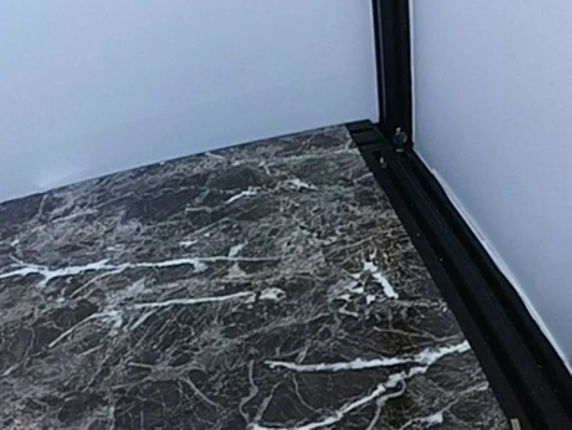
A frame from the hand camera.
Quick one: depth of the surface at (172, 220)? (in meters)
0.413
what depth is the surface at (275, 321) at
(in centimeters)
30.8
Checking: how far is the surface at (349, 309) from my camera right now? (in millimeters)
307
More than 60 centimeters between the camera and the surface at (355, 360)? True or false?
false
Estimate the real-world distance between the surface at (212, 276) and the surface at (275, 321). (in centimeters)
6.7
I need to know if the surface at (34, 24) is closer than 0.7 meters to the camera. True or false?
true
